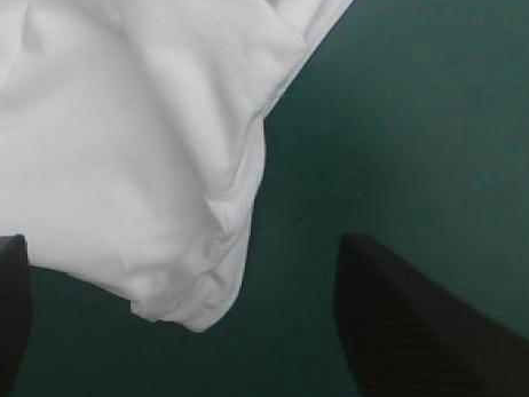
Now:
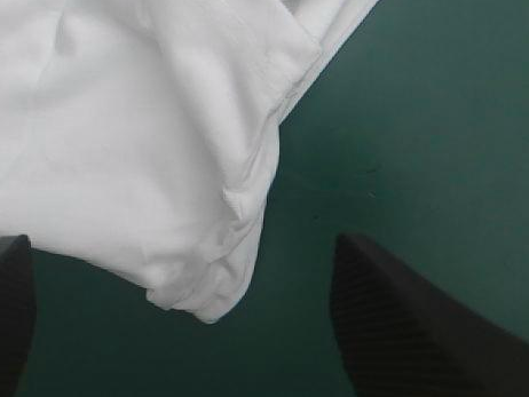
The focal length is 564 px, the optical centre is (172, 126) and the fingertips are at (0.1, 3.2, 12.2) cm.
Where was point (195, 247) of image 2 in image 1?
[179, 256]
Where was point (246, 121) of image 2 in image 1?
[228, 126]
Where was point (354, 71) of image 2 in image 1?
[342, 63]
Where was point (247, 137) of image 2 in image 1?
[229, 143]
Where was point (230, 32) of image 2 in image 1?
[206, 29]
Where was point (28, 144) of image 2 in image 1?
out of view
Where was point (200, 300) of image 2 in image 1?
[189, 311]
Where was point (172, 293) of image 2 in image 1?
[158, 305]
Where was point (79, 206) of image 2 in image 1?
[55, 215]
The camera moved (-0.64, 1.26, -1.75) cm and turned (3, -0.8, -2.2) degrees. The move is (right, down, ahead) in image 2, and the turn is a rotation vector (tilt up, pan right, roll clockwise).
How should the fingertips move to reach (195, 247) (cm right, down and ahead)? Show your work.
In image 1: (179, 256)
Lens distortion: small
With the camera's turn undone = (179, 256) rotated by (-3, 0.8, 2.2) degrees = (181, 288)
Parallax in y = 288 - 247 = 41 px
Pixels from centre = 288 - 126 = 162 px
Depth = (focal length * move down - pixels from centre * move ahead) / parallax = (564 * 1.26 - 162 * (-1.75)) / 41 = (710.64 - (-283.5)) / 41 = 994.14 / 41 = 24.2 cm
Right of the camera = (x - centre x) * depth / focal length = (195 - 172) * 24.2 / 564 = 1.0 cm
Down from the camera = (y - centre y) * depth / focal length = (247 - 126) * 24.2 / 564 = 5.2 cm
From the fingertips = (right, down, depth) - fingertips = (1.0, 5.2, 24.2) - (0.1, 3.2, 12.2) = (0.9, 2.0, 12.0) cm
Would the fingertips close on that exact spot? no
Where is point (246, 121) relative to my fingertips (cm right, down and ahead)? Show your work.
In image 1: (228, 126)
Lens distortion: small
With the camera's turn undone = (228, 126) rotated by (-3, 0.8, 2.2) degrees = (235, 158)
Parallax in y = 158 - 121 = 37 px
Pixels from centre = 158 - 126 = 32 px
Depth = (focal length * move down - pixels from centre * move ahead) / parallax = (564 * 1.26 - 32 * (-1.75)) / 37 = (710.64 - (-56)) / 37 = 766.64 / 37 = 20.7 cm
Right of the camera = (x - centre x) * depth / focal length = (246 - 172) * 20.7 / 564 = 2.7 cm
Down from the camera = (y - centre y) * depth / focal length = (121 - 126) * 20.7 / 564 = -0.2 cm
From the fingertips = (right, down, depth) - fingertips = (2.7, -0.2, 20.7) - (0.1, 3.2, 12.2) = (2.6, -3.4, 8.5) cm
Would the fingertips close on that exact spot? no
